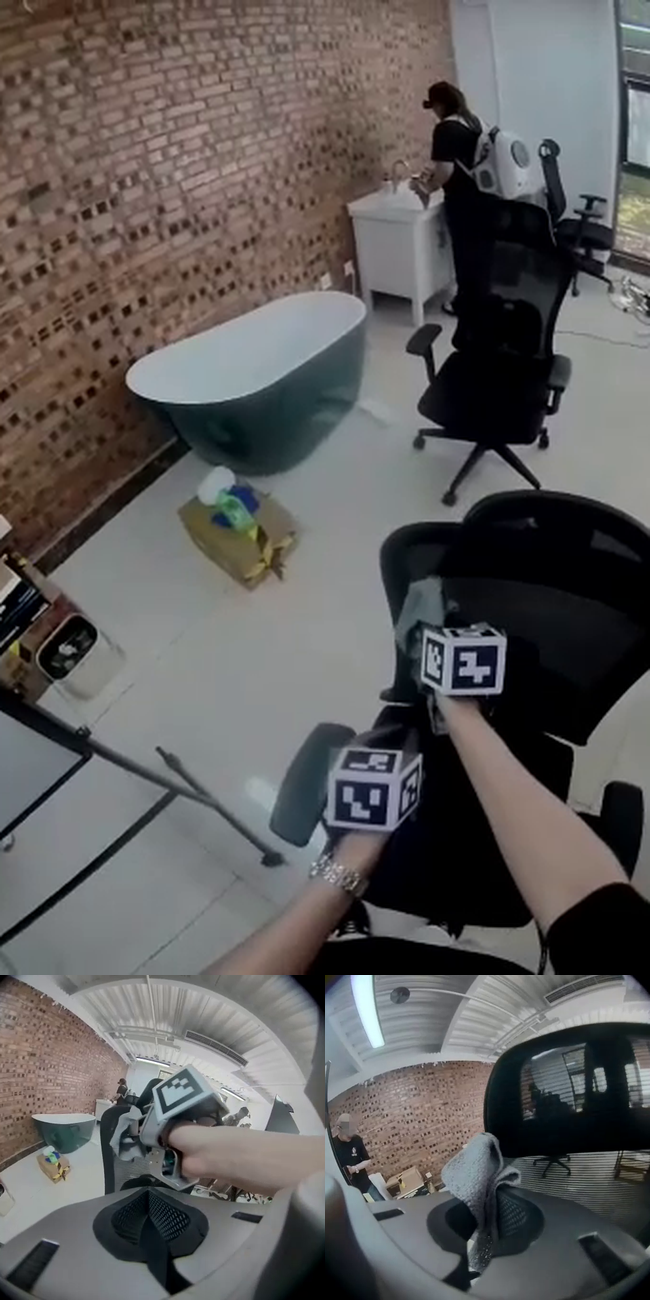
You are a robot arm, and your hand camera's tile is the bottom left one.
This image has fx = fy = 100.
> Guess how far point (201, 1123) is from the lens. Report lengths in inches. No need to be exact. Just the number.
6
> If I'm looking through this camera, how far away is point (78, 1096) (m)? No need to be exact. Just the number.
1.46
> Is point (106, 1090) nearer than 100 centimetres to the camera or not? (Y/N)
N
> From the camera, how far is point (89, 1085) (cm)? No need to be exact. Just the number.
167
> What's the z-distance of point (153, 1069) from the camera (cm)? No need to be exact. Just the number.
331
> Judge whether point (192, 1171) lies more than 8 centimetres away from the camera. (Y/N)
Y
